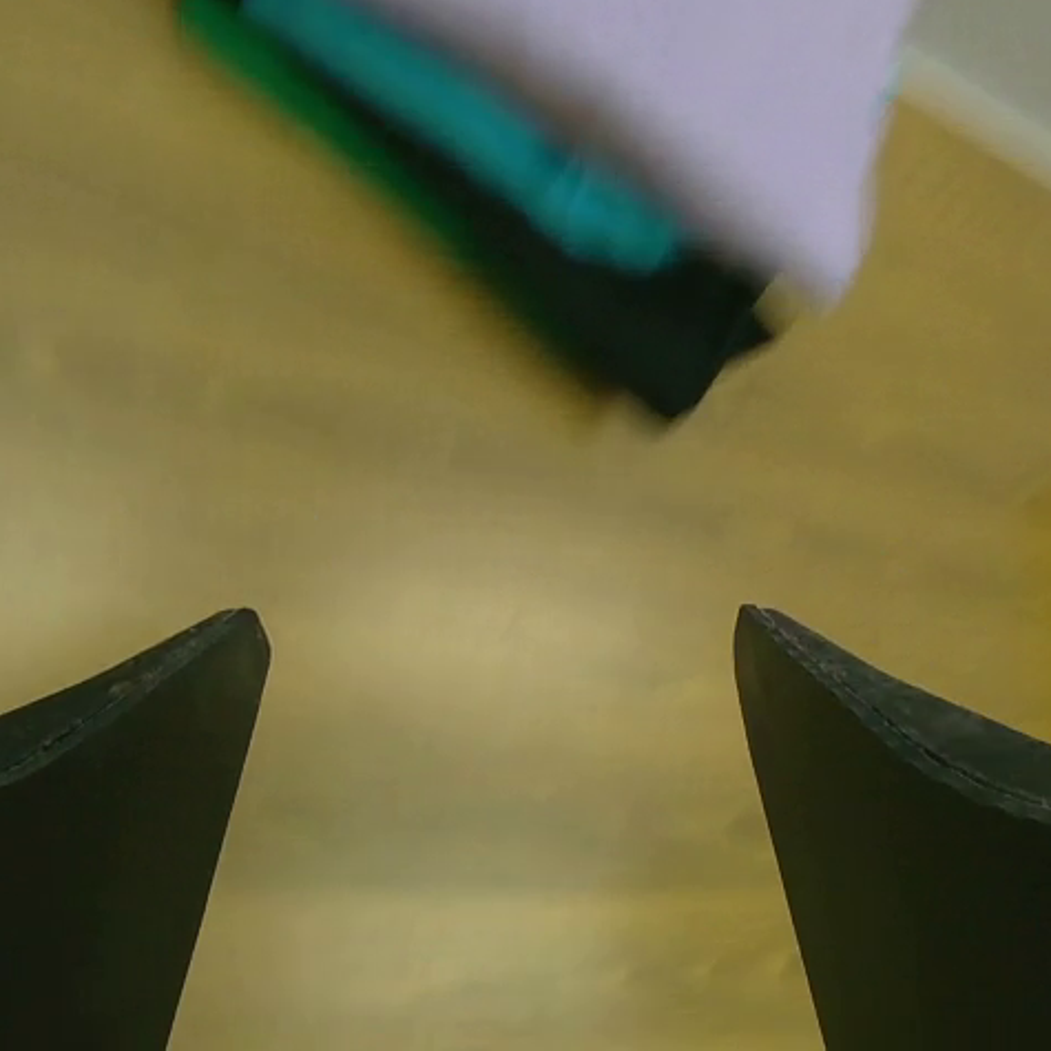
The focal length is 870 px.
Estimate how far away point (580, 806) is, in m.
0.369
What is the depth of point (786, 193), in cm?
32.3
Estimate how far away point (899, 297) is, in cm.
49.9
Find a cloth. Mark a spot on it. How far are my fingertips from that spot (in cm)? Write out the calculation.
Where the fingertips would meet: pixel (498, 627), depth ≈ 14.9 cm
Cloth: pixel (417, 87), depth ≈ 30.8 cm
Ahead = object depth - fingertip depth = 30.8 - 14.9 = 15.9 cm
Right of the fingertips ≈ -3.6 cm
Down from the fingertips ≈ -17.6 cm
Straight-line distance = √(ahead² + right² + down²) = √(15.9² + (-3.6)² + (-17.6)²) = 24.0 cm
